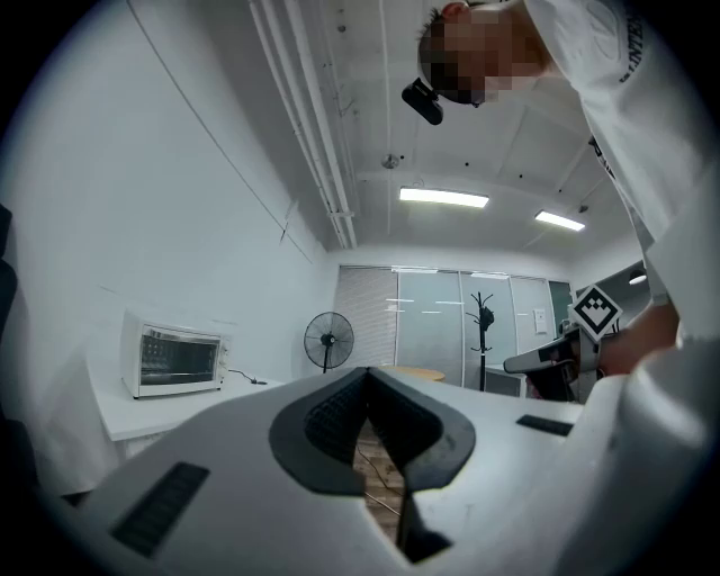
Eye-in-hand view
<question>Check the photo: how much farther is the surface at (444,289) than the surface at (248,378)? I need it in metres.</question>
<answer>approx. 1.86 meters</answer>
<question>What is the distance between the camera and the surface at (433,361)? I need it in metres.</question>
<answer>approx. 2.36 meters</answer>
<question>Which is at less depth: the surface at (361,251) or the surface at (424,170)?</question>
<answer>the surface at (424,170)</answer>
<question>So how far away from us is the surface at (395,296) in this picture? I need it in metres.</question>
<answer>approx. 2.73 meters</answer>
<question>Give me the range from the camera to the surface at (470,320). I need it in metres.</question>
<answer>approx. 2.49 meters</answer>
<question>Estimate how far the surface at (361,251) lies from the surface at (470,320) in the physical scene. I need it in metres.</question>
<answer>approx. 2.21 meters</answer>
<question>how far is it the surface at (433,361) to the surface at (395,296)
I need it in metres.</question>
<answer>approx. 1.19 meters</answer>
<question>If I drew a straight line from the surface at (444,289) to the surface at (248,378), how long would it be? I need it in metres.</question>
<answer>approx. 2.81 meters</answer>
